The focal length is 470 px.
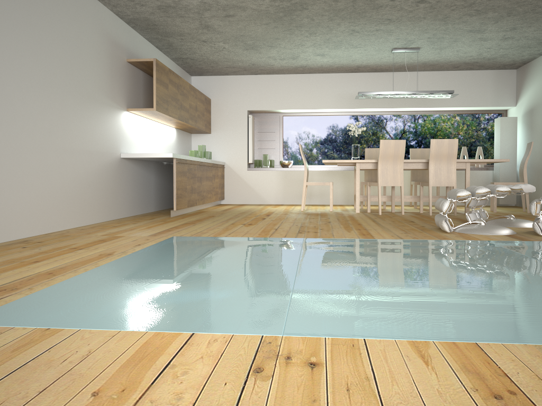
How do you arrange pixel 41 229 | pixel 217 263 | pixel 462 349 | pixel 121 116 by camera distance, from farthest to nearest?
pixel 121 116, pixel 41 229, pixel 217 263, pixel 462 349

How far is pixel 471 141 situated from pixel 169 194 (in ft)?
18.8

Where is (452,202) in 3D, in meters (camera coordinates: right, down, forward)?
(1.61, 0.12, 4.17)

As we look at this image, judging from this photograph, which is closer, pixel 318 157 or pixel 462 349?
pixel 462 349

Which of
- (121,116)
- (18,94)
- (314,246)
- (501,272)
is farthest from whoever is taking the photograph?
(121,116)

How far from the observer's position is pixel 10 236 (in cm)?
370

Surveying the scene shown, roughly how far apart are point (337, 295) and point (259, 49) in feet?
18.9

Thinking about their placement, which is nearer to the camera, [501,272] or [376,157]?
[501,272]

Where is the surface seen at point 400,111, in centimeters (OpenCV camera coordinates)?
(250, -149, 901)

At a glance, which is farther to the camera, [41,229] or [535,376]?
[41,229]

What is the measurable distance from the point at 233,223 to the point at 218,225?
27 centimetres

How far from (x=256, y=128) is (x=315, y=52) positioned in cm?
239

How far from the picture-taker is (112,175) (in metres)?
5.53

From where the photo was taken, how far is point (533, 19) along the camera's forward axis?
5755 millimetres

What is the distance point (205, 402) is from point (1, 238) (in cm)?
320

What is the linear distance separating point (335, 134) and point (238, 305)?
7637 mm

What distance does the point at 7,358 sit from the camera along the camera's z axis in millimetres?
1287

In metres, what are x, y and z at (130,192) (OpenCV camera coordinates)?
(-1.82, 0.04, 6.07)

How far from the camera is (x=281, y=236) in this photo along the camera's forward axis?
3.98 metres

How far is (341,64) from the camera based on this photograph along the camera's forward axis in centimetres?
806

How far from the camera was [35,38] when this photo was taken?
4.01m

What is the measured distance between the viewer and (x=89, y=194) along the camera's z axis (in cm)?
498

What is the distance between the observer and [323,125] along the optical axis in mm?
9187
